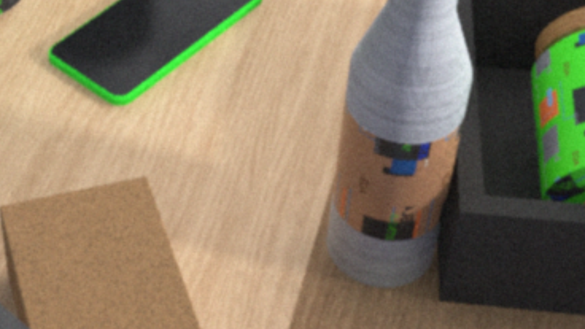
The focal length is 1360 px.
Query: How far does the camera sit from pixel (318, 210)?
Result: The camera is 79.7 centimeters from pixel (318, 210).
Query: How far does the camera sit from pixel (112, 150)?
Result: The camera is 81.7 centimeters from pixel (112, 150).
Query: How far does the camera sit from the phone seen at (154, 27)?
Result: The camera is 88.2 centimeters from the phone seen at (154, 27).
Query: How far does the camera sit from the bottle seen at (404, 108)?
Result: The camera is 66.2 centimeters from the bottle seen at (404, 108).
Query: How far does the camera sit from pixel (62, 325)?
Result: The camera is 65.9 centimeters from pixel (62, 325).
